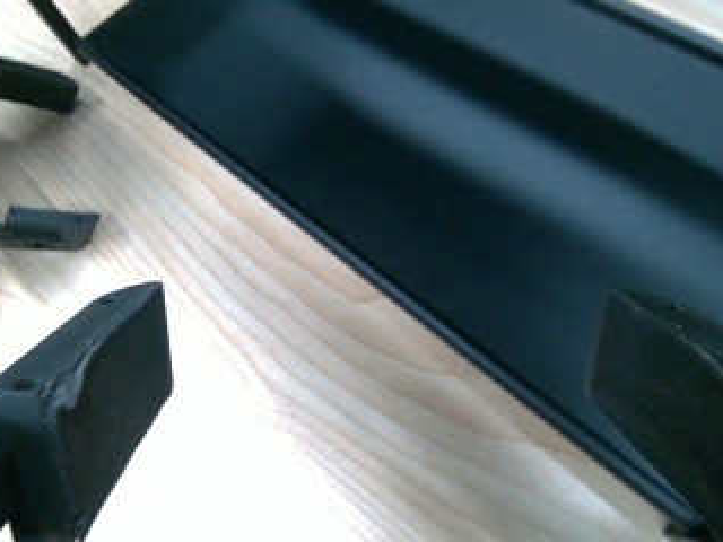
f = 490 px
[request] What's the depth to the surface at (x=382, y=409)?
A: 339 mm
B: 220 mm
C: 524 mm
D: 143 mm
[reply] B
[request] What's the depth to the surface at (x=394, y=138)?
A: 269 mm
B: 189 mm
[reply] A
[request] What's the depth to the surface at (x=669, y=461)?
A: 149 mm
B: 80 mm
C: 44 mm
[reply] B
[request] What's the depth to the surface at (x=672, y=156)?
A: 156 mm
B: 398 mm
C: 249 mm
[reply] C
[request] What's the depth to the surface at (x=10, y=287)?
A: 119 mm
B: 252 mm
[reply] B
